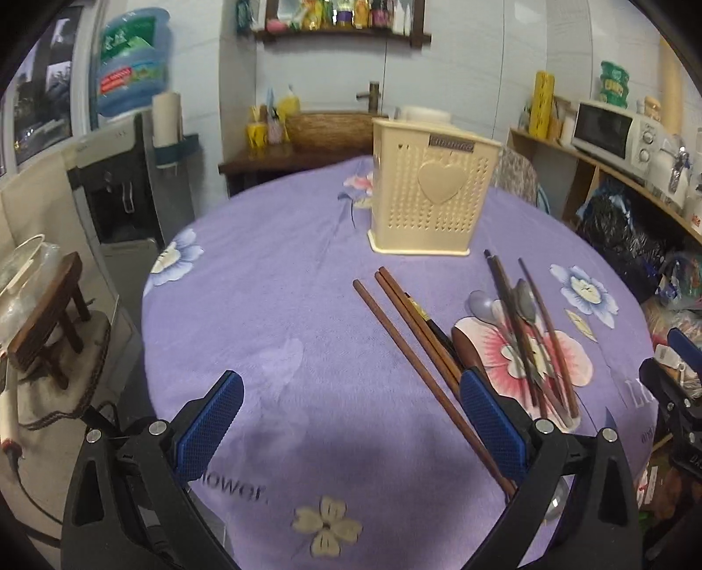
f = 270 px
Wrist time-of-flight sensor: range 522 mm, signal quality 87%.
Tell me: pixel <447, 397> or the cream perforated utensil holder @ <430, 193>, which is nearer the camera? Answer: pixel <447, 397>
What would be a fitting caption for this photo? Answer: A robot gripper reaches over a kitchen table scattered with chopsticks and spoons.
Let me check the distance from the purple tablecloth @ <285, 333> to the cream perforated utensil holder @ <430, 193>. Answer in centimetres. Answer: ~20.7 centimetres
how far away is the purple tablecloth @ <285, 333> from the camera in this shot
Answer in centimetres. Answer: ~22.0 centimetres
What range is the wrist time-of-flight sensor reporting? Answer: The sensor reports a range of 522 mm.
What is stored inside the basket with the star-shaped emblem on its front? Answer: The emblem on the front of the basket is a heart, not a star.
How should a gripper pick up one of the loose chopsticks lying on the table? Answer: Pinch it gently near its middle
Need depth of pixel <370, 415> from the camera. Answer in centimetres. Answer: ~16.8 centimetres
